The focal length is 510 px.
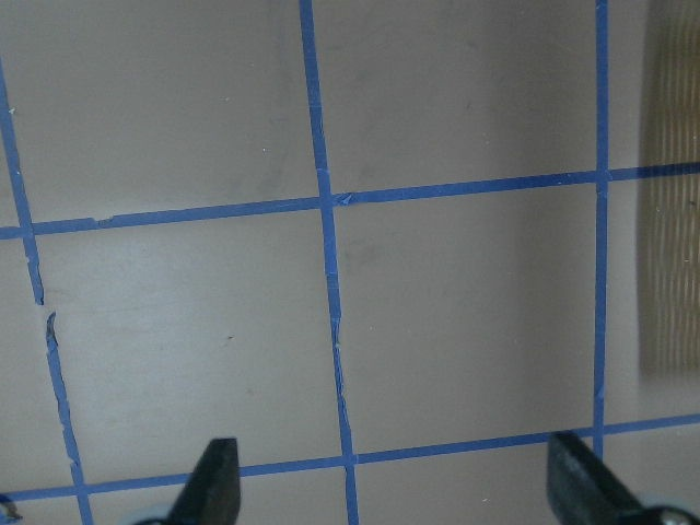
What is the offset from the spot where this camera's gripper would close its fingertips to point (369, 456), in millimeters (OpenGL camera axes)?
(4, -122, -315)

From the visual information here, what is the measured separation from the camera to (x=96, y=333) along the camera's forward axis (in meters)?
0.432

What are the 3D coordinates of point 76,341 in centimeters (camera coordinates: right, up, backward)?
(-23.5, -6.6, -43.2)

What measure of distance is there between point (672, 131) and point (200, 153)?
0.394 meters

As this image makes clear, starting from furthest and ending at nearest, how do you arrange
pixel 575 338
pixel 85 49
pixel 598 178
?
pixel 575 338 → pixel 598 178 → pixel 85 49

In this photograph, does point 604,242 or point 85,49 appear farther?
point 604,242

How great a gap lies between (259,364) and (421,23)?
1.028ft

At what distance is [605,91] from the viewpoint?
0.418 metres

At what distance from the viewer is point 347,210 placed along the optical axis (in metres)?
0.425

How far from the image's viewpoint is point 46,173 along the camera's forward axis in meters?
0.403

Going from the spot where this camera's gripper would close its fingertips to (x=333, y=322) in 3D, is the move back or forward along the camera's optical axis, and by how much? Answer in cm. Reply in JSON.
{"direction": "forward", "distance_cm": 28.5}

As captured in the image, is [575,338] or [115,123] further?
[575,338]

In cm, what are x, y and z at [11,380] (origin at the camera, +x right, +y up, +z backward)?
(-29.2, -10.0, -43.4)

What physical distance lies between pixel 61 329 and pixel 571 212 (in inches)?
17.59

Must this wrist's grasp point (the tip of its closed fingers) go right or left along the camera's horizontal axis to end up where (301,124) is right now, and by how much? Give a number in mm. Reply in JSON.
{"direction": "left", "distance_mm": 52}

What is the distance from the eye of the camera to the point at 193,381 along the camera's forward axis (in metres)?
0.448

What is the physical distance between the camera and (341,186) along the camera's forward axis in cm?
42.1

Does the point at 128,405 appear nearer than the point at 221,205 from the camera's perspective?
No

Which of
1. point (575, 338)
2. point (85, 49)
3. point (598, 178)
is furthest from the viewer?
point (575, 338)

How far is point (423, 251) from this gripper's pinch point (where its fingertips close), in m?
0.290

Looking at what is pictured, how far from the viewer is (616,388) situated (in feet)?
1.567

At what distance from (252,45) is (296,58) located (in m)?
0.036

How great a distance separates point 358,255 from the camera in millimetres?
434

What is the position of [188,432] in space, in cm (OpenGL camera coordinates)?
(-14.7, -15.2, -45.7)

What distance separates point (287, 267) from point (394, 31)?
20.8 centimetres

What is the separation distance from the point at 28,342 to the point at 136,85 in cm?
23.4

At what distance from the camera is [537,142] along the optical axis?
16.68 inches
